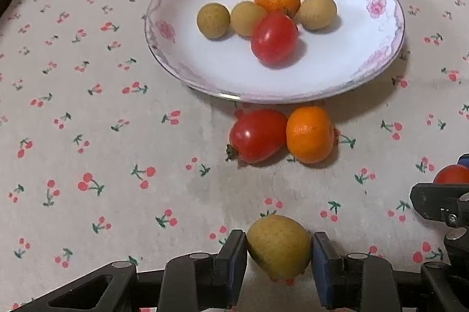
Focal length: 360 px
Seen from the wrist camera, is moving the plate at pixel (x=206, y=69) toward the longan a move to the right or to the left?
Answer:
right
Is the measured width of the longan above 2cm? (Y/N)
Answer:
Y
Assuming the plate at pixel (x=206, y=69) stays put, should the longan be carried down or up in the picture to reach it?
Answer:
up
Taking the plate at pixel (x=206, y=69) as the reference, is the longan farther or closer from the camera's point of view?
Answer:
closer
